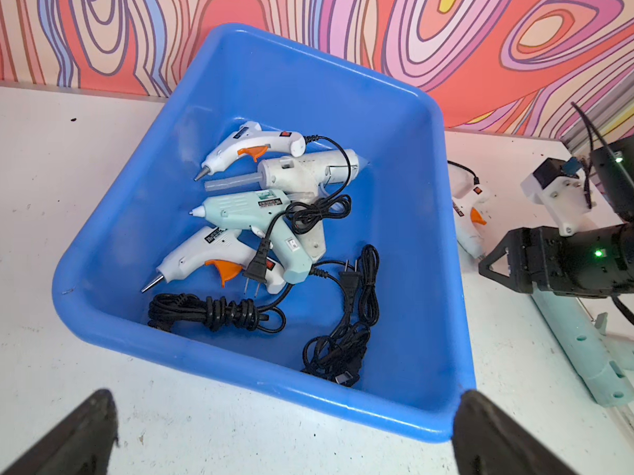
Comparing point x=394, y=360 and point x=472, y=461, the more distant object is point x=394, y=360.
Comparing point x=358, y=370 and point x=569, y=311, the more distant object is point x=569, y=311.
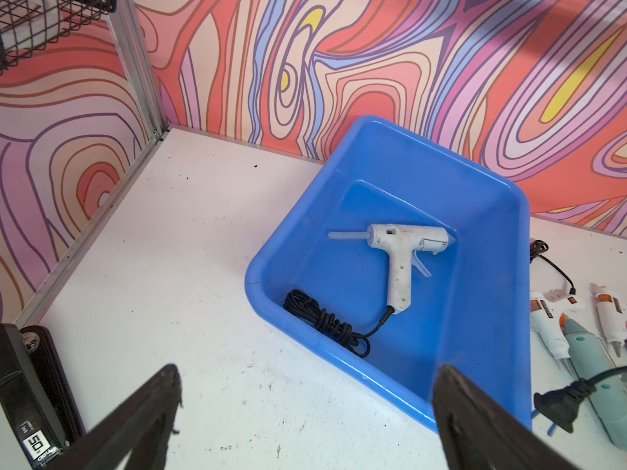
Comparing point x=401, y=343 and point x=461, y=197, the more distant object is point x=461, y=197.
Comparing point x=43, y=104 and point x=542, y=214, the more distant object is point x=542, y=214.
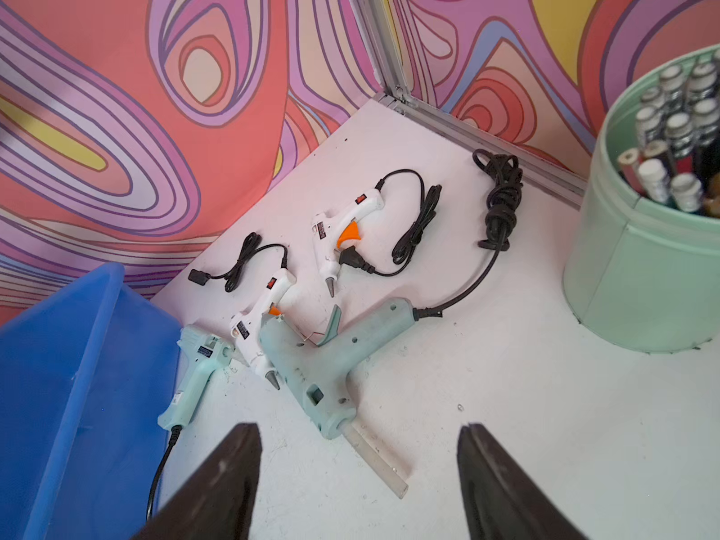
Comparing point x=233, y=497 and point x=706, y=329, the more distant object is point x=706, y=329.
Comparing point x=577, y=91 and point x=574, y=456, the more distant object is point x=577, y=91.
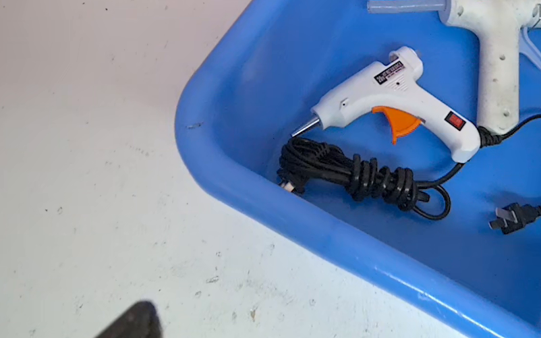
Comparing point x=280, y=0 and point x=48, y=289, the more distant object is point x=48, y=289.
